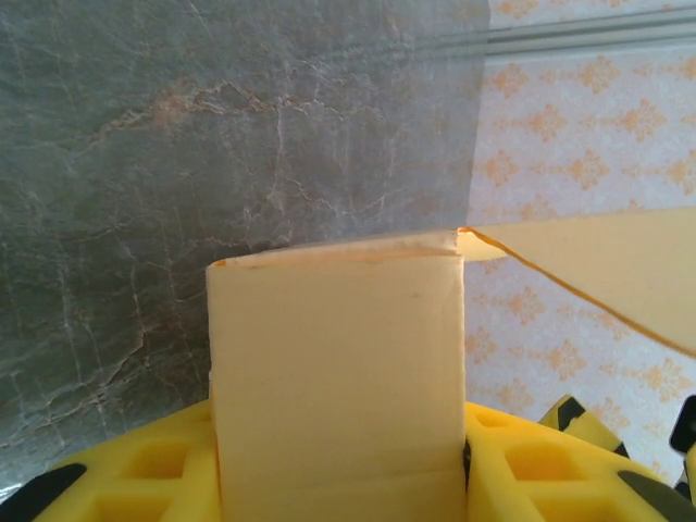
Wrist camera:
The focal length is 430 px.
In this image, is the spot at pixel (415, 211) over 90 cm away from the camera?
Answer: No
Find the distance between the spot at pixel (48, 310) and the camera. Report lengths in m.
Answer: 0.109 m
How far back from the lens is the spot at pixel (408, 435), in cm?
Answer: 6.6 cm
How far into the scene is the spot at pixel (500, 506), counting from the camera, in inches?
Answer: 2.2 in
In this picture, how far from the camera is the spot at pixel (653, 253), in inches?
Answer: 2.7 in
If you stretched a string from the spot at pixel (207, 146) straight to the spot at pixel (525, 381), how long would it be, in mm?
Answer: 613 mm
